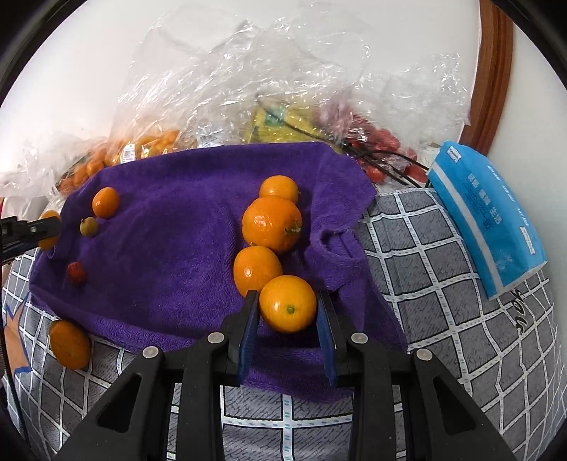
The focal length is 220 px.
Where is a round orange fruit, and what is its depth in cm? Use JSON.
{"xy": [288, 303], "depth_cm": 10.1}
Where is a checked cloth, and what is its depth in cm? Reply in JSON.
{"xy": [443, 284], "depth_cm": 13.9}
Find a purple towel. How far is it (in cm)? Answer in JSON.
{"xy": [177, 220], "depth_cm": 19.5}
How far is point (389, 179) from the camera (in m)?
0.219
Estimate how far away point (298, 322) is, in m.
0.100
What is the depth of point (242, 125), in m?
0.240
